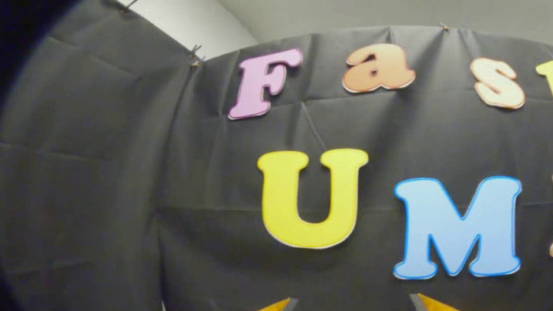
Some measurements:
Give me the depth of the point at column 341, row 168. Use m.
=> 0.695 metres
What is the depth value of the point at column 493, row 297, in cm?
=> 34.6 centimetres
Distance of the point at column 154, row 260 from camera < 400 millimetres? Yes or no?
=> No
